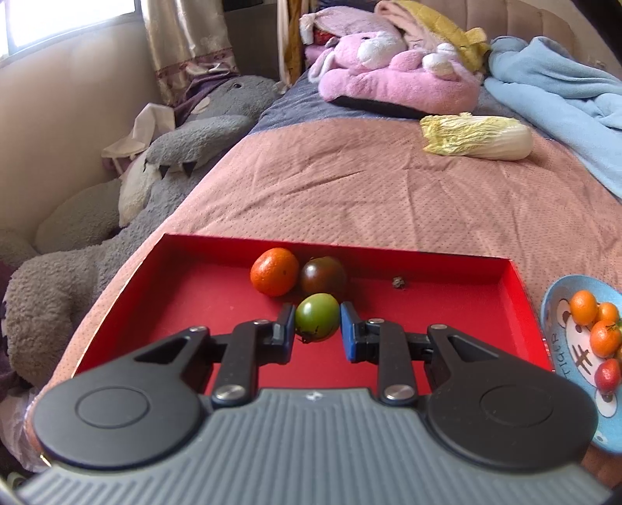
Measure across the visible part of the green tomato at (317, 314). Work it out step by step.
True size ≈ 2.4 cm
Endpoints: (317, 293), (317, 341)
Apparent size = 341 − 293 = 48 px
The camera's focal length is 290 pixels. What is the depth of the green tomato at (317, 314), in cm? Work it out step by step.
Distance from the camera = focal length × true size / apparent size = 290 × 2.4 / 48 = 14.5 cm
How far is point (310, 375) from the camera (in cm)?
18.5
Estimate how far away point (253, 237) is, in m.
0.29
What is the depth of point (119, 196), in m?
0.78
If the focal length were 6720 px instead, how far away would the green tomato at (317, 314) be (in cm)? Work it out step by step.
Distance from the camera = focal length × true size / apparent size = 6720 × 2.4 / 48 = 336.0 cm
